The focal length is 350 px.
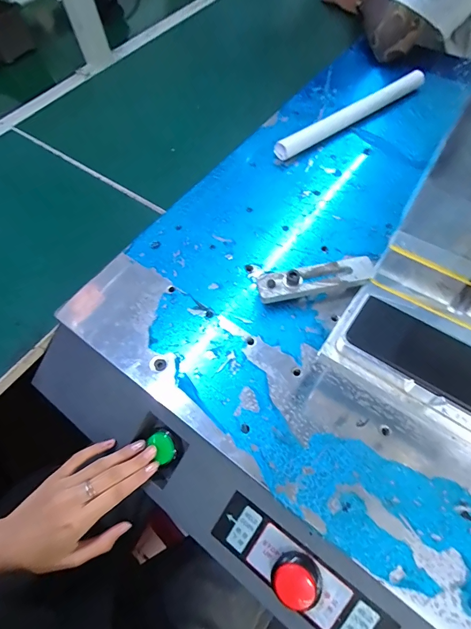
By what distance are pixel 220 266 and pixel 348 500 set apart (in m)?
0.287

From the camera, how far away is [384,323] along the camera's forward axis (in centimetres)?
34.1

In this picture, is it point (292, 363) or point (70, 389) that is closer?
point (292, 363)

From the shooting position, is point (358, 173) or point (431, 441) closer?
point (431, 441)

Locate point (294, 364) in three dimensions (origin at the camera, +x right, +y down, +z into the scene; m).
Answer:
(0.063, 0.054, 0.371)

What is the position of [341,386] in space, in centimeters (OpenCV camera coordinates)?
(10.9, 7.4, 35.7)

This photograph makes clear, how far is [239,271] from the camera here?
0.433m

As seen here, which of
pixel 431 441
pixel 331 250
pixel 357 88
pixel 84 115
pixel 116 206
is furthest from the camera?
pixel 116 206

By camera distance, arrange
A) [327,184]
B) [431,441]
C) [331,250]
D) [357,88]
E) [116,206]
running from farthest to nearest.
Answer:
[116,206] → [357,88] → [327,184] → [331,250] → [431,441]

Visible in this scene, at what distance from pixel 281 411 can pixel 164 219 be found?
1.010ft

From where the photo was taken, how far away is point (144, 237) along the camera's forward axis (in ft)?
1.555

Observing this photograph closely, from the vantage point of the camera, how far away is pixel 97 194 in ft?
2.723

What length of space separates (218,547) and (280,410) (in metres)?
0.148

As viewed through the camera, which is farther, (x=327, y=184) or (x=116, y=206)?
(x=116, y=206)

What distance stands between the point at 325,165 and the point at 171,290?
0.297 m

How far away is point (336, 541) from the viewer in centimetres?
29.3

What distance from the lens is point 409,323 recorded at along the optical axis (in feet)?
1.088

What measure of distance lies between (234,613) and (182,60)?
1053mm

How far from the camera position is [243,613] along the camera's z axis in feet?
1.467

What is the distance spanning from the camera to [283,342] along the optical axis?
385 millimetres

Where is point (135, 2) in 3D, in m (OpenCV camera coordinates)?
(-0.261, -0.814, 0.907)

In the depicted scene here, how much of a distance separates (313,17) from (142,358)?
1.052m

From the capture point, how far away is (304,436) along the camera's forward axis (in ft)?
1.101
